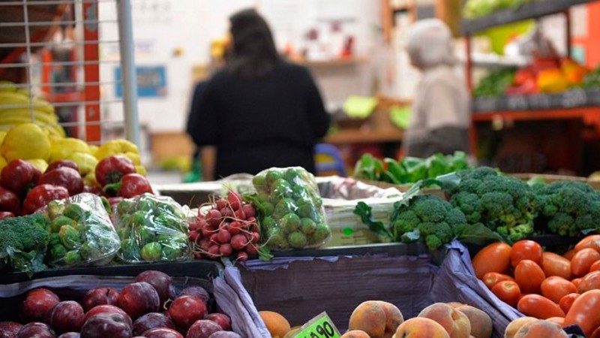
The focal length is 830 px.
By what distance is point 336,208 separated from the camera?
2586 millimetres

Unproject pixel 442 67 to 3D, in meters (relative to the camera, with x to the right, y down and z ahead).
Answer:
(0.97, -0.69, 5.65)

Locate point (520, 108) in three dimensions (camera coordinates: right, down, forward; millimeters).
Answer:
(1531, -420, 5746)

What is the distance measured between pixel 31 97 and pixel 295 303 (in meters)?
1.47

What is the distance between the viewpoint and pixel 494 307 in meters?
2.04

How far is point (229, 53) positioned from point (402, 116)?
11.1 ft

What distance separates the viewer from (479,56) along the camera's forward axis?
300 inches

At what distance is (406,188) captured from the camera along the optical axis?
299cm

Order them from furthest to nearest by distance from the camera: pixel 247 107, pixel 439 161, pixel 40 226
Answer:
1. pixel 247 107
2. pixel 439 161
3. pixel 40 226

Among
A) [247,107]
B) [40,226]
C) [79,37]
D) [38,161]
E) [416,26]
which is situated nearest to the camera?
[40,226]

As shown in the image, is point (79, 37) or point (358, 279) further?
point (79, 37)

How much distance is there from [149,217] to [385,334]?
756 millimetres

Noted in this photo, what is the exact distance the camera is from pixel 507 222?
98.3 inches

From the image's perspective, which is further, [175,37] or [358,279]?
[175,37]

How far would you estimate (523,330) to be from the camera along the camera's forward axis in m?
1.74

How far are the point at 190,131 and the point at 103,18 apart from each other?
5.95 m

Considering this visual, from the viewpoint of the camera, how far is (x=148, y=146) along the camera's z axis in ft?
32.8

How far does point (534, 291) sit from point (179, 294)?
0.95 metres

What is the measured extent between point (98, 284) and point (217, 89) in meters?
2.34

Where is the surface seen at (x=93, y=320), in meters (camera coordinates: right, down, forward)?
(-0.44, 0.32, 1.76)

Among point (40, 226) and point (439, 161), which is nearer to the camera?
point (40, 226)

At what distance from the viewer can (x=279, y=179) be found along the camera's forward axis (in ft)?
7.66

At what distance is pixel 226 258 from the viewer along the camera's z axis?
2.19 m
